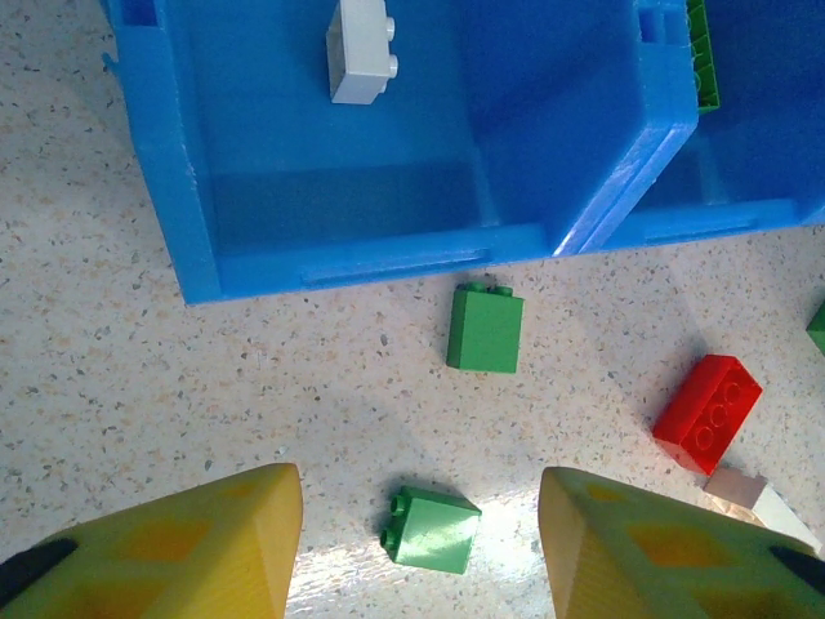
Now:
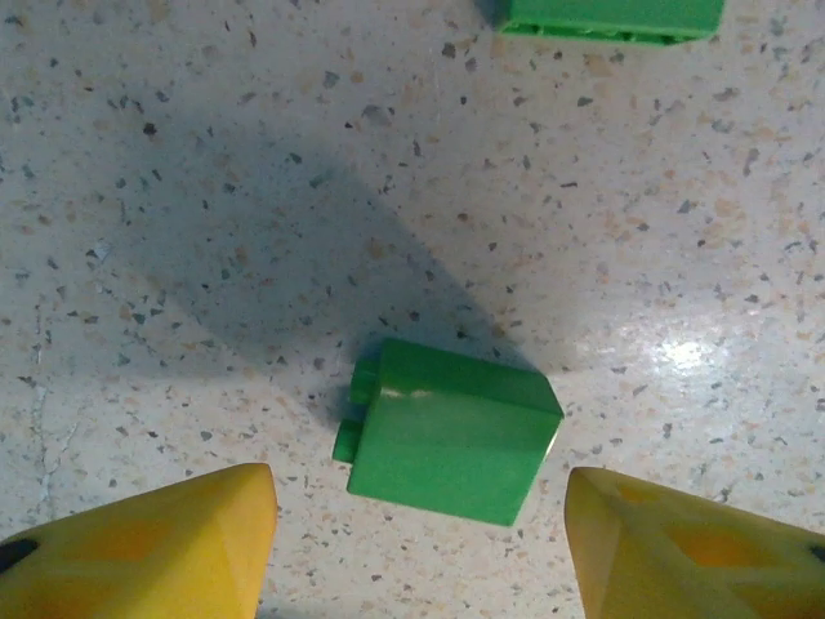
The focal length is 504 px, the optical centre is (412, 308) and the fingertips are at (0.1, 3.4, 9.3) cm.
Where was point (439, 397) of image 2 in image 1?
[434, 503]
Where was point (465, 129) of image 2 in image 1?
[436, 398]
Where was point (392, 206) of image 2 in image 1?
[409, 428]
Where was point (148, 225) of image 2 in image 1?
[307, 438]
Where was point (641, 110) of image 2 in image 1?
[494, 391]
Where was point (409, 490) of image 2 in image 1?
[420, 557]
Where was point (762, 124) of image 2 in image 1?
[532, 395]
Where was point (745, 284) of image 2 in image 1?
[537, 453]
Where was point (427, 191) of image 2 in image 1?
[422, 421]
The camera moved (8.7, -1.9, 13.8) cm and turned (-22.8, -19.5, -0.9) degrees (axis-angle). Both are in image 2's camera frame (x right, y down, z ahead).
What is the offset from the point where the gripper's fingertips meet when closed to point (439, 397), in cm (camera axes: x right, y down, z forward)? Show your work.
Same point in image 1: (434, 503)
Lens distortion: small
With the camera's turn undone = (434, 503) rotated by (22.8, 19.5, 0.9) degrees = (608, 299)
Shift in x = 608 − 439 = 169 px
Pixels from centre = 608 − 412 = 196 px
Depth = (focal length × move right − pixels from centre × move ahead) / shift = (504 × 8.7 − 196 × 13.8) / 169 = (4384.8 − 2704.8) / 169 = 1680 / 169 = 9.9 cm
Right of the camera = (x − centre x) × depth / focal length = (439 − 412) × 9.9 / 504 = 0.5 cm
Down from the camera = (y − centre y) × depth / focal length = (397 − 308) × 9.9 / 504 = 1.7 cm
Offset = (right, down, depth) − fingertips = (0.5, 1.7, 9.9) − (0.1, 3.4, 9.3) = (0.4, -1.7, 0.6) cm
Between the fingers? maybe
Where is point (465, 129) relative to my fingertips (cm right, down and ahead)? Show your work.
Same point in image 1: (436, 398)
Lens distortion: small
With the camera's turn undone = (436, 398) rotated by (22.8, 19.5, 0.9) degrees = (622, 194)
Shift in x = 622 − 465 = 157 px
Pixels from centre = 622 − 412 = 210 px
Depth = (focal length × move right − pixels from centre × move ahead) / shift = (504 × 8.7 − 210 × 13.8) / 157 = (4384.8 − 2898) / 157 = 1486.8 / 157 = 9.5 cm
Right of the camera = (x − centre x) × depth / focal length = (465 − 412) × 9.5 / 504 = 1.0 cm
Down from the camera = (y − centre y) × depth / focal length = (129 − 308) × 9.5 / 504 = -3.4 cm
Offset = (right, down, depth) − fingertips = (1.0, -3.4, 9.5) − (0.1, 3.4, 9.3) = (0.9, -6.8, 0.2) cm
Between the fingers? no
